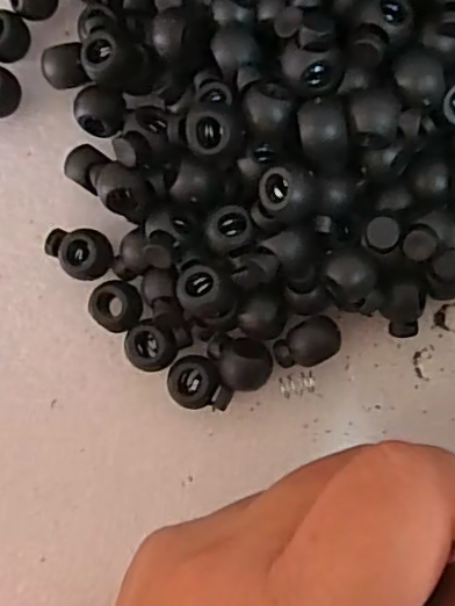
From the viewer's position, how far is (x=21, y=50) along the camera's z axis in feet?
0.740

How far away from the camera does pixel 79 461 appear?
0.718ft

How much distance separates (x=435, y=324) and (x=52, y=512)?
0.437ft

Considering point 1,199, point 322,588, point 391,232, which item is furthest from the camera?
point 1,199

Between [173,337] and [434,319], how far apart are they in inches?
3.15

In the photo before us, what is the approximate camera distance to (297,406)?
0.207 metres

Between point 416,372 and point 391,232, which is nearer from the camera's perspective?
point 391,232

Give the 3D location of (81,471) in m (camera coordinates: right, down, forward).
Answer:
(-0.045, 0.053, 0.219)

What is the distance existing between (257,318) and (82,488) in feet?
0.257

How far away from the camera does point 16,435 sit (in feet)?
0.729

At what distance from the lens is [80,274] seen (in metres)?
0.213

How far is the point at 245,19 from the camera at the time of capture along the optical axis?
195 millimetres

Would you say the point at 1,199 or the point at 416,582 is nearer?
the point at 416,582

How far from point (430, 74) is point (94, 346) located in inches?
5.02

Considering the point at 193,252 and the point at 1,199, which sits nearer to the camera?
the point at 193,252

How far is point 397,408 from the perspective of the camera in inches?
7.94

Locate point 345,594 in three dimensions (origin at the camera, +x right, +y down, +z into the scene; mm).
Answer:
(20, 49, 111)

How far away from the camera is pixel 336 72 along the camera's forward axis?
0.177 metres

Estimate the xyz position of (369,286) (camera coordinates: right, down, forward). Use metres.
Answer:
(0.040, -0.005, 0.185)

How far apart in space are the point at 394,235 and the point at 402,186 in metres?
0.022

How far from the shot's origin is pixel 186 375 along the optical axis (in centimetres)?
20.2

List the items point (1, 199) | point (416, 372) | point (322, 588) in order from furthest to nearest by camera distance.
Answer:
point (1, 199) → point (416, 372) → point (322, 588)

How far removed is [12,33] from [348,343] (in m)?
0.143
